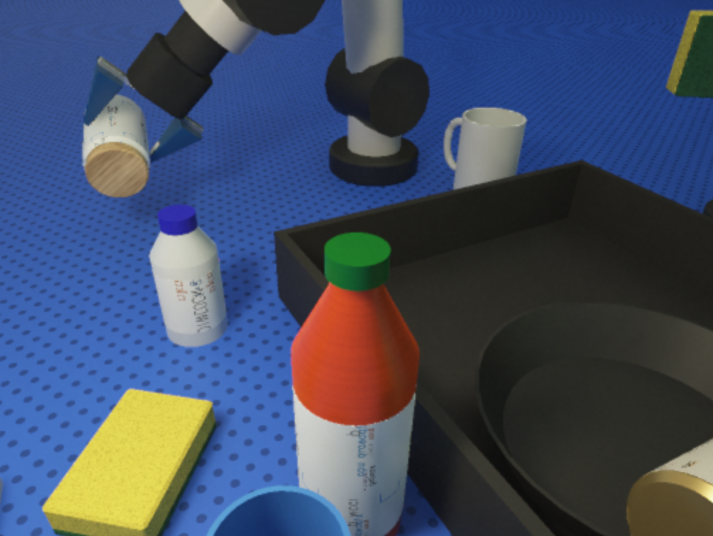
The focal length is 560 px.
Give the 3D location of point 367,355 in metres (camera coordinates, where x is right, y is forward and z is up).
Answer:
(0.005, 0.256, -0.040)

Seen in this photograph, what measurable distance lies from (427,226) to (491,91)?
0.725m

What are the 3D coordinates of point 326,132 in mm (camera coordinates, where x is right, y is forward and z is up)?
(-51, 974, 234)

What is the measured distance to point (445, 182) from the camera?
0.807 metres

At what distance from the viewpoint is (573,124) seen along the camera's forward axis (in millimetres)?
1035

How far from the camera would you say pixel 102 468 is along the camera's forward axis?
351mm

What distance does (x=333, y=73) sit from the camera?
772 mm

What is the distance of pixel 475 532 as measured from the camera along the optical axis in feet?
1.046

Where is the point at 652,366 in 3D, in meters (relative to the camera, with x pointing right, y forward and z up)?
(0.251, 0.471, -0.084)

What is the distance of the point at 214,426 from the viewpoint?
41.2 cm

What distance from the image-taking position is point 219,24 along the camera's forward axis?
1.757 feet

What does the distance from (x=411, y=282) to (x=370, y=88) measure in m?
0.276

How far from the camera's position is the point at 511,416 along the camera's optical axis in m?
0.423

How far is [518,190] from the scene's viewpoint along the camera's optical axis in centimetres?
64.3
